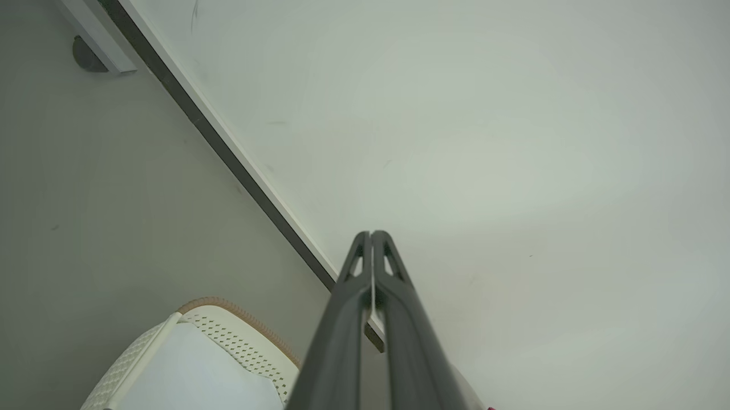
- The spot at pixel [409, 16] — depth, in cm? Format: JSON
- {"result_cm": 50.4}
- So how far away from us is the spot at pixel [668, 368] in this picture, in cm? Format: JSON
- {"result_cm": 86.4}
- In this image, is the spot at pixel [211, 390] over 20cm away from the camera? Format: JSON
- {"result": true}
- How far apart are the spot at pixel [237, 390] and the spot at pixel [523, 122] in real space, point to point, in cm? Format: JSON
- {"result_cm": 74.6}
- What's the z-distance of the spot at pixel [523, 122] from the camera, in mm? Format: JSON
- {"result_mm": 569}
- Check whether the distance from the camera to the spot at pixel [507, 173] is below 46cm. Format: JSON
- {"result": false}
